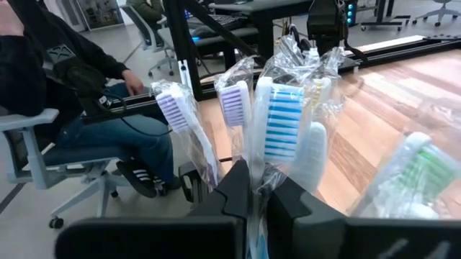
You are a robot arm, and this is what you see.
Q1. Do we move right or left to line up with the toothbrush located at (x=171, y=101)?
A1. That's left.

Q2. Identify whether the end effector should move up or down in the wrist image to point at the toothbrush located at (x=171, y=101).
A2. Go up.

Q3. What's the along-axis gap between the gripper tips and the toothbrush located at (x=171, y=101)?
A3. Approximately 3.4cm.

